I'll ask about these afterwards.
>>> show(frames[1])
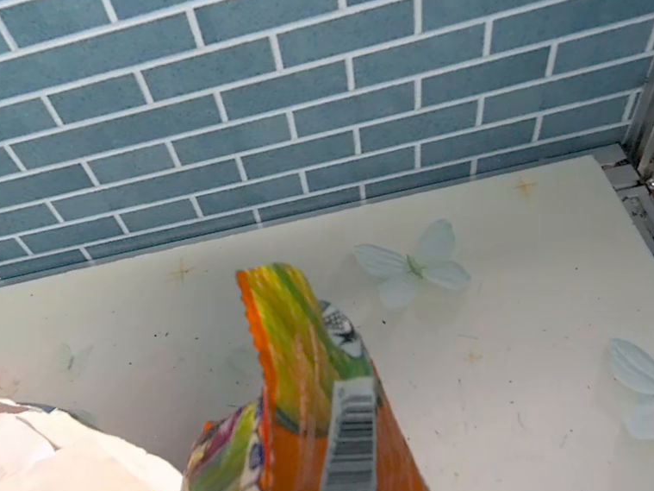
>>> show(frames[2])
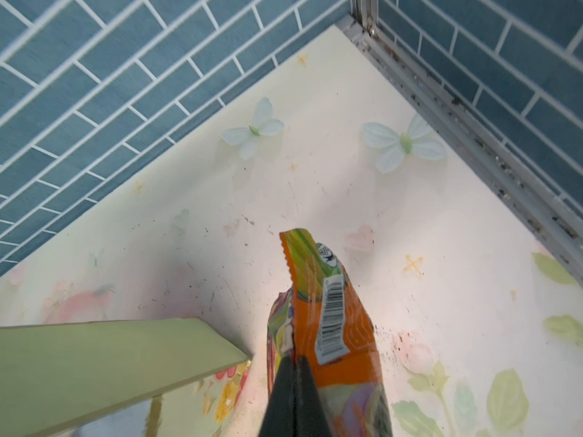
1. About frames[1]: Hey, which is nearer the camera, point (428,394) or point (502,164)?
point (428,394)
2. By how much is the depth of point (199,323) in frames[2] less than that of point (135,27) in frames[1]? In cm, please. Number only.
15.4
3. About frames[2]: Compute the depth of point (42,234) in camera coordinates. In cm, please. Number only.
53.4
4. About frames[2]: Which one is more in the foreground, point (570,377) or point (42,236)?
point (570,377)
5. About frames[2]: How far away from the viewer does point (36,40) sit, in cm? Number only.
31.0
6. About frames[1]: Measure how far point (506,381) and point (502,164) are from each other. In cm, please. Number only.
25.5
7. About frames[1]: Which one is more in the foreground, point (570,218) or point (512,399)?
point (512,399)
